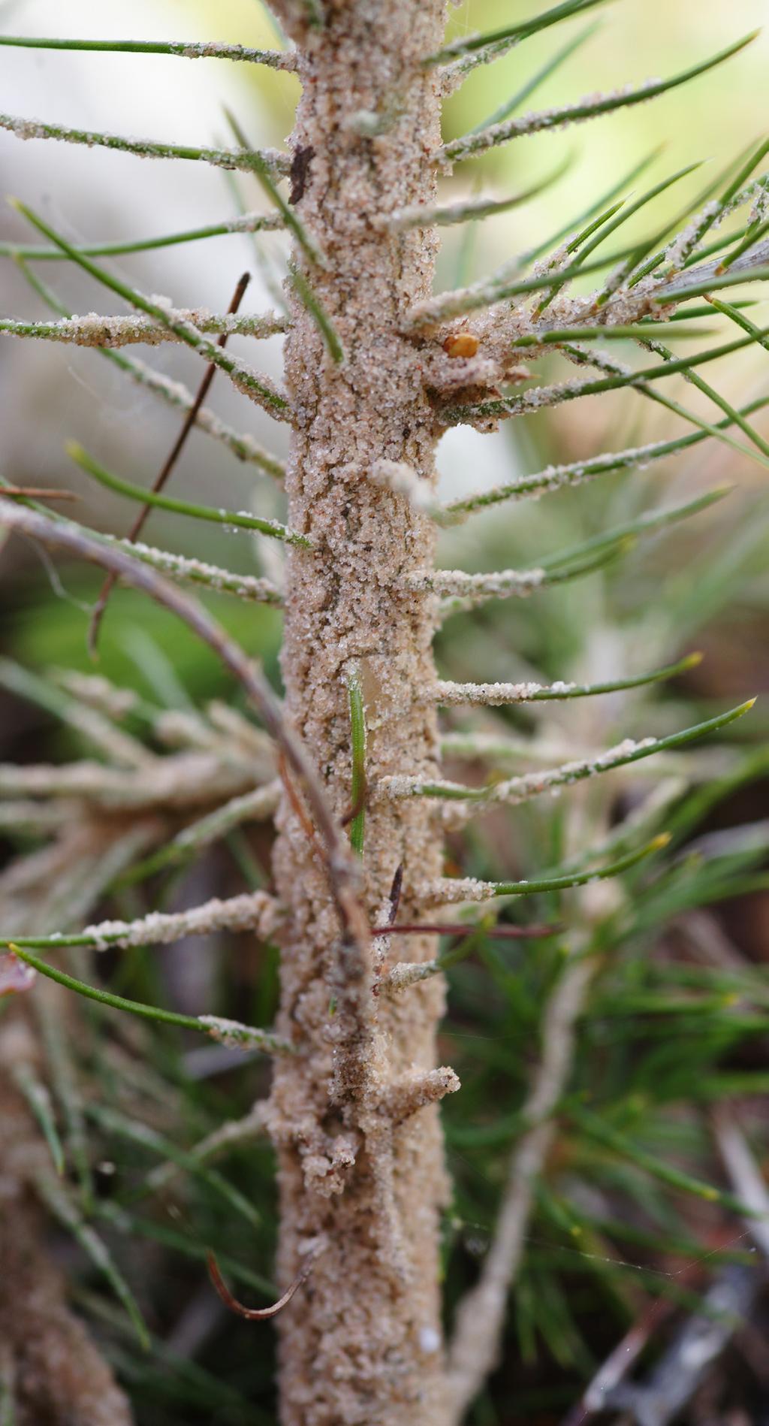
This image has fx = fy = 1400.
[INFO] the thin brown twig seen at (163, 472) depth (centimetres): 13
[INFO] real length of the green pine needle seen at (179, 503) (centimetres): 2
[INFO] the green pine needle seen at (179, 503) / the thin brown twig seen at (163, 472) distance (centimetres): 3
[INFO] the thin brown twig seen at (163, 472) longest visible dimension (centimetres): 4
